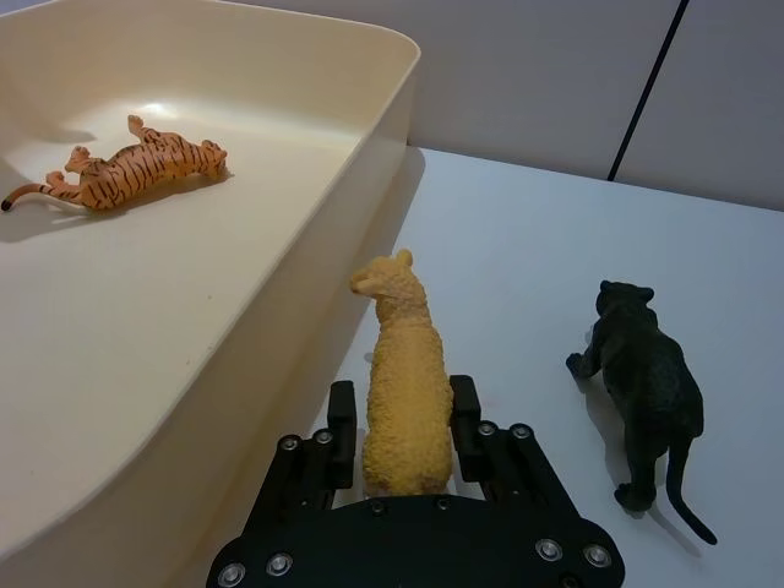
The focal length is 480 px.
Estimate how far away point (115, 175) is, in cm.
27.6
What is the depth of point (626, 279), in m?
0.287
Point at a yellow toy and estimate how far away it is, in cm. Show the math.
Pixel: (403, 343)
Edge pixels: (370, 374), (445, 370)
Size in the image = √((445 - 370)² + (374 - 370)²) = 75 px
Real size ≈ 2.6 cm
Depth = focal length · real size / size in the image = 480 · 2.6 / 75 = 16.6 cm
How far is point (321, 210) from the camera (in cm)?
17.6
